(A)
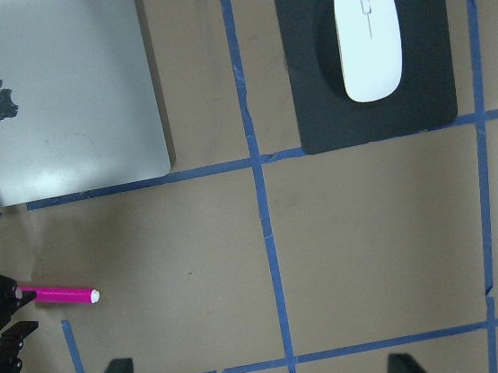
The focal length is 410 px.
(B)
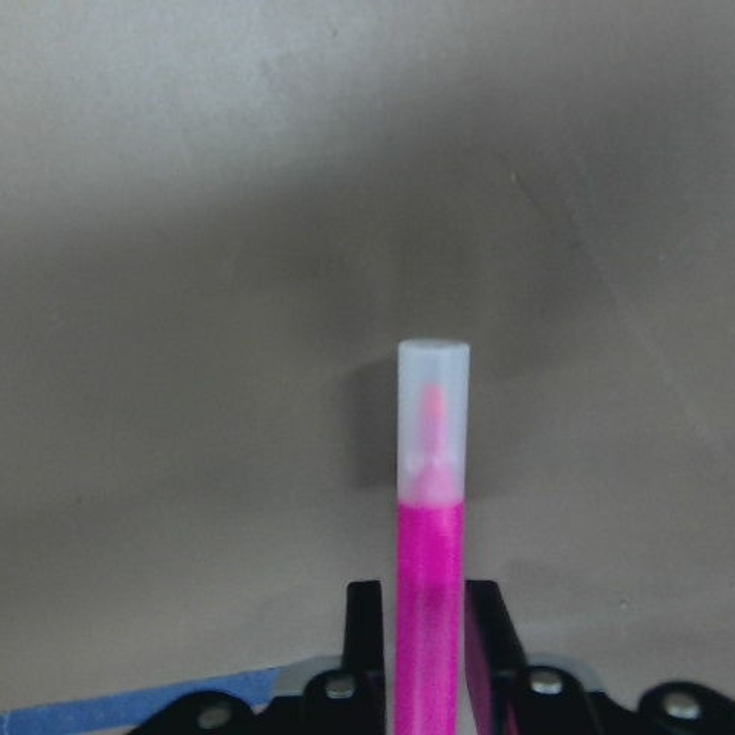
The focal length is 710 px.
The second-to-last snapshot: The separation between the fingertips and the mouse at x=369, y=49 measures 13.6in.
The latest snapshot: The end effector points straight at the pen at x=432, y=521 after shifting 0.1in right and 0.9in up.
